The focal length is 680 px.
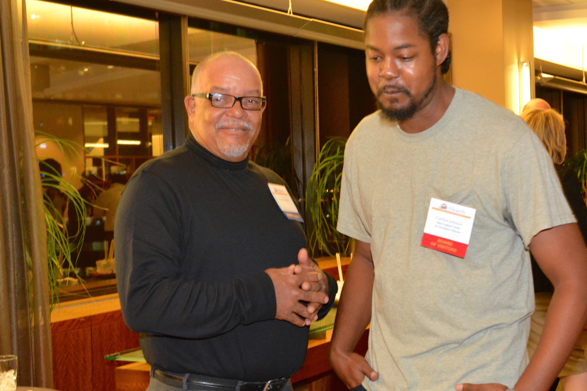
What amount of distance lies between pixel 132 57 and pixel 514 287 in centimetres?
328

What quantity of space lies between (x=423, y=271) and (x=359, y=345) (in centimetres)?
204

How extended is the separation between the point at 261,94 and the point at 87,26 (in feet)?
7.47

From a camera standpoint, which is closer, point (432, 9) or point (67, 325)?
point (432, 9)

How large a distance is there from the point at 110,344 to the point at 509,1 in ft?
15.5

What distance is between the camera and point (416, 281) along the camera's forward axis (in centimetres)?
141

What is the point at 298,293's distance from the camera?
5.68 ft

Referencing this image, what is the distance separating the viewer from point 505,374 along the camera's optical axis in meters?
1.35

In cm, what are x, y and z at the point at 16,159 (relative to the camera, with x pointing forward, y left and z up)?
(280, 112, 15)

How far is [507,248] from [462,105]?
0.32 metres

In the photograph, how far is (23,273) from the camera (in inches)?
111

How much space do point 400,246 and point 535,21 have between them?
6.66 metres

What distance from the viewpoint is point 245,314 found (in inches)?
64.5

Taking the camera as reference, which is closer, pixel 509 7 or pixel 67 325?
pixel 67 325

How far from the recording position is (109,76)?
3982mm

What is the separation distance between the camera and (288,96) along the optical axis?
17.7 ft

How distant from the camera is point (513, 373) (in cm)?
135

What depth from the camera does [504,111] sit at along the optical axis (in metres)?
1.43

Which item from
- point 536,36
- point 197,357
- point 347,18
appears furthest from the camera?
point 536,36

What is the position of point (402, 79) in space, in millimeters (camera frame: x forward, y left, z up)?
(1404, -225, 240)

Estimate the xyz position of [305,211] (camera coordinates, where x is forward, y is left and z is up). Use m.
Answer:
(5.07, -0.09, -0.12)

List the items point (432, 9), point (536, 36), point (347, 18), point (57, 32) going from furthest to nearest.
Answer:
point (536, 36)
point (347, 18)
point (57, 32)
point (432, 9)

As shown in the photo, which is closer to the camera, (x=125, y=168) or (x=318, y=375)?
(x=318, y=375)
